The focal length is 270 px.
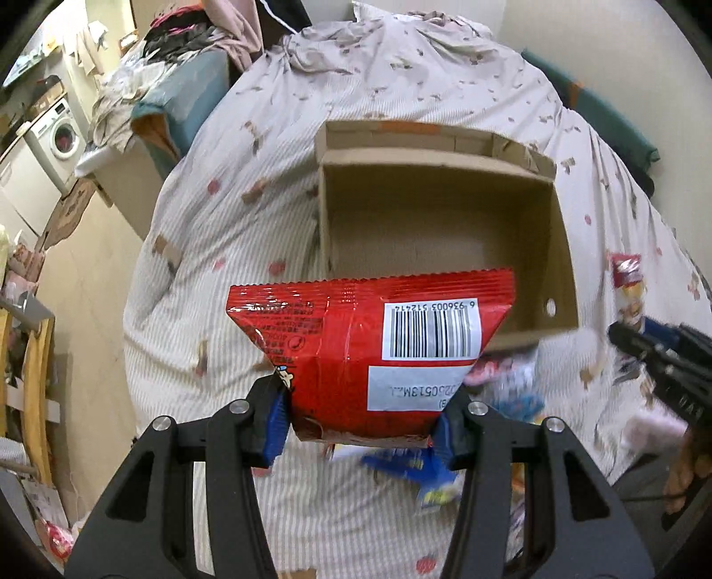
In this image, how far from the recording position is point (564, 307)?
26.0 centimetres

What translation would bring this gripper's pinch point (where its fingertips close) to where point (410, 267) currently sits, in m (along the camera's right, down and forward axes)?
(0.066, -0.057, 0.205)

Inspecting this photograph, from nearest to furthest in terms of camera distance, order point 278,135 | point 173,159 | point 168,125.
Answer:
point 168,125 < point 173,159 < point 278,135

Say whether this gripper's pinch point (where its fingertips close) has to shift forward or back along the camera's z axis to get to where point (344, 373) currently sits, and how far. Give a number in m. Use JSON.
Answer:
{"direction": "back", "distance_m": 0.052}

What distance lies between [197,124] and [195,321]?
13.85 inches

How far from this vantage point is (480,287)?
0.265 ft

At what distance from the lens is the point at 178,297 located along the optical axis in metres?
0.332

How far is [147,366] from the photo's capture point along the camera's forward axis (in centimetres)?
27.5

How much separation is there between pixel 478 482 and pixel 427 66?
42.56 inches

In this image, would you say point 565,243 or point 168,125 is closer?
point 565,243

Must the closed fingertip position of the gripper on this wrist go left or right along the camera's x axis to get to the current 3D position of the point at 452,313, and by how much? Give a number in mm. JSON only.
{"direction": "right", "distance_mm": 28}

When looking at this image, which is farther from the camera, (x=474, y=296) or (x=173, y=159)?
(x=173, y=159)

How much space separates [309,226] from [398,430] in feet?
1.092

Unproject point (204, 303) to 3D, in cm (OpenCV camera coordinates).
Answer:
(-20.1, 2.3, 31.9)

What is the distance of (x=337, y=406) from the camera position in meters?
0.081

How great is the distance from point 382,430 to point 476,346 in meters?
0.041

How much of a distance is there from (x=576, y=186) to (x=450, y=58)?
2.732 feet

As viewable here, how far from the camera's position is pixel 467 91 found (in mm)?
685

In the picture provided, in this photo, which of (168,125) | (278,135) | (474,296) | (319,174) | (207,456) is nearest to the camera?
(207,456)

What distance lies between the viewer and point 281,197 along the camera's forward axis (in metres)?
0.394

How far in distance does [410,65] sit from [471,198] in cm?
76.4

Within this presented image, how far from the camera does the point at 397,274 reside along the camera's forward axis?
333mm

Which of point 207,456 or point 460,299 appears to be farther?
point 460,299

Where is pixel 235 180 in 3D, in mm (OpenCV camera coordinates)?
(-199, -171, 391)

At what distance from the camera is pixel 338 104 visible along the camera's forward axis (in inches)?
20.90

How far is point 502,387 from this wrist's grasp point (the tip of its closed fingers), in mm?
186

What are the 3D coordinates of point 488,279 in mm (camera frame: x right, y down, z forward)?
(42, -2, 81)
